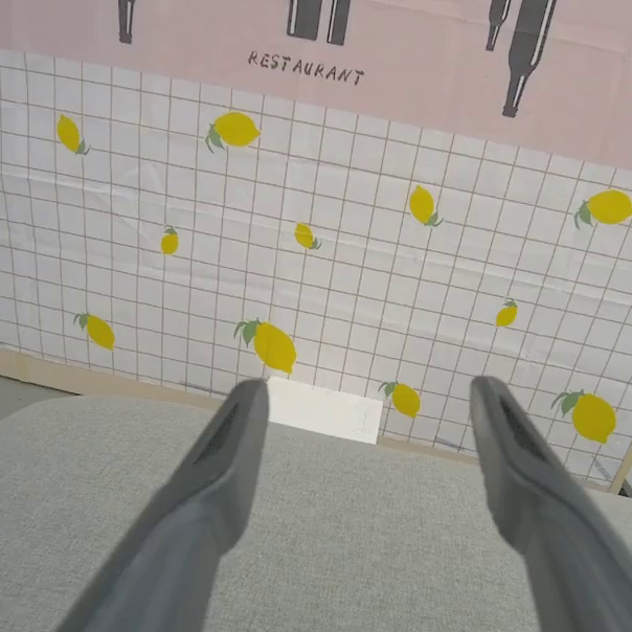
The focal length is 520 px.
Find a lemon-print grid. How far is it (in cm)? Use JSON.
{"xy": [384, 301], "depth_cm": 87.1}
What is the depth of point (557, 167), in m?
0.755
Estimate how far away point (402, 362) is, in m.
0.908
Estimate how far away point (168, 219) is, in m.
0.866
